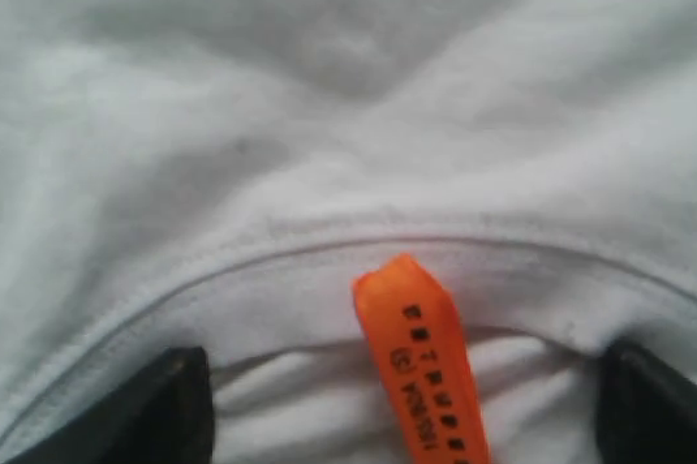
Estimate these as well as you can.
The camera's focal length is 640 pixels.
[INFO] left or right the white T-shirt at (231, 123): Left
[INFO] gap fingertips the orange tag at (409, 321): 2.5 centimetres
